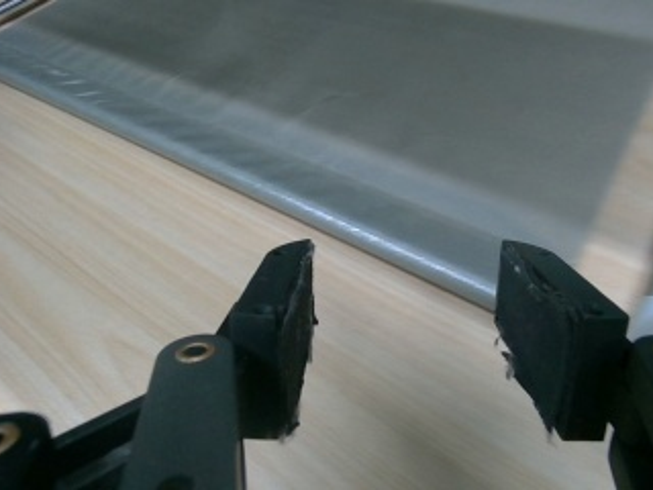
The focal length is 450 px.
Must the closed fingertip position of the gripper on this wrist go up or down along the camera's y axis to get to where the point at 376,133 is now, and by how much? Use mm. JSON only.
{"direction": "up", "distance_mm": 62}

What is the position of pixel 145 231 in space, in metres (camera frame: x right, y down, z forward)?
(-0.081, -0.006, 0.209)

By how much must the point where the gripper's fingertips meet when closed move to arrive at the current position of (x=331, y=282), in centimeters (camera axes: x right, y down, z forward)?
(-1.7, 0.8, 6.3)

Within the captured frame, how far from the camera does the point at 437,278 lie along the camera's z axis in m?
0.17

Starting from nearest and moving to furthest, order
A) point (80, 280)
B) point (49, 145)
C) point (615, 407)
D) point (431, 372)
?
point (615, 407) < point (431, 372) < point (80, 280) < point (49, 145)

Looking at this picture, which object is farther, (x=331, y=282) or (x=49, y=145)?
(x=49, y=145)

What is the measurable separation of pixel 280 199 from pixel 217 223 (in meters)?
0.03

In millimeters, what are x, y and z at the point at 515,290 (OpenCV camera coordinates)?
(38, 9, 86)

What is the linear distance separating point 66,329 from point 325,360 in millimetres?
106

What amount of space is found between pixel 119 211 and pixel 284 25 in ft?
0.55

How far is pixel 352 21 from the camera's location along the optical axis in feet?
0.94

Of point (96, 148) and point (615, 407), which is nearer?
point (615, 407)

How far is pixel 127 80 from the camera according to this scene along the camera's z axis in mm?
289

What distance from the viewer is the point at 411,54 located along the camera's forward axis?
0.26 meters

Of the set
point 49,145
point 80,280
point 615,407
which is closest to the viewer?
point 615,407

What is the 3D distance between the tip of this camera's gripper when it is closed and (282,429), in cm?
5.1

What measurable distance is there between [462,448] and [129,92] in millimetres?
267

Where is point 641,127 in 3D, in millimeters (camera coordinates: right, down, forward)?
(146, -54, 192)

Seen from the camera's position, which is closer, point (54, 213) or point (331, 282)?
point (331, 282)

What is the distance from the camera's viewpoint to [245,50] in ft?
0.94

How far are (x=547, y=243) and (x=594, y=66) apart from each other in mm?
123

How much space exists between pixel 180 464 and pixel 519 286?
0.07m

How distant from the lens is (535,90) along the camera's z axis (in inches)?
8.60

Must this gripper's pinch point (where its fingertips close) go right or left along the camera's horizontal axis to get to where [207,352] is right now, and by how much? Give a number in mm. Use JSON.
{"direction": "left", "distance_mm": 37}

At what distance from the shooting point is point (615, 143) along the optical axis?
18.9 centimetres

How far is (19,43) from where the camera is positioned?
344 millimetres

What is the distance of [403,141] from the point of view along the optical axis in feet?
0.70
